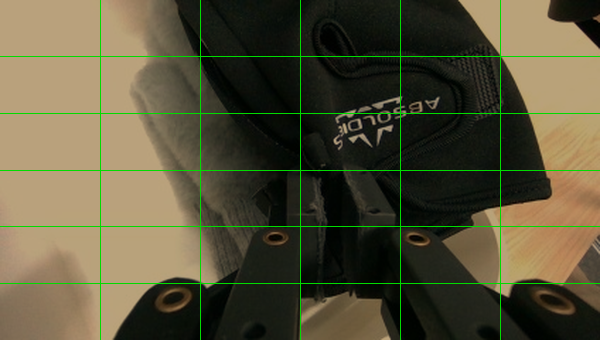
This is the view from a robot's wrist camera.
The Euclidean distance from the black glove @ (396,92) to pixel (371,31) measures 0.025 m.
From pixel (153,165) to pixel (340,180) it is 0.159 m.
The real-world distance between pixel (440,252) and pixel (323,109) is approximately 0.054 m.
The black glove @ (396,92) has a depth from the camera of 0.107 m.
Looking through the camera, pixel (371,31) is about 0.111 m away.
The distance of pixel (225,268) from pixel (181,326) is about 0.154 m.
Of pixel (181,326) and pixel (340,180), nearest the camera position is pixel (181,326).
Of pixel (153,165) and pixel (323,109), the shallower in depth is pixel (323,109).
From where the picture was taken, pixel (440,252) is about 0.067 m away.
